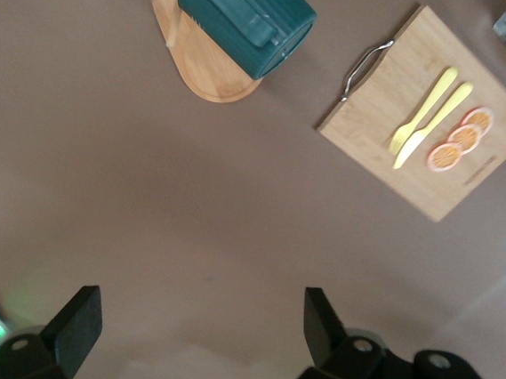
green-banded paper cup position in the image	No green-banded paper cup visible
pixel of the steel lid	Not found
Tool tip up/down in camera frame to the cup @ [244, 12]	Up
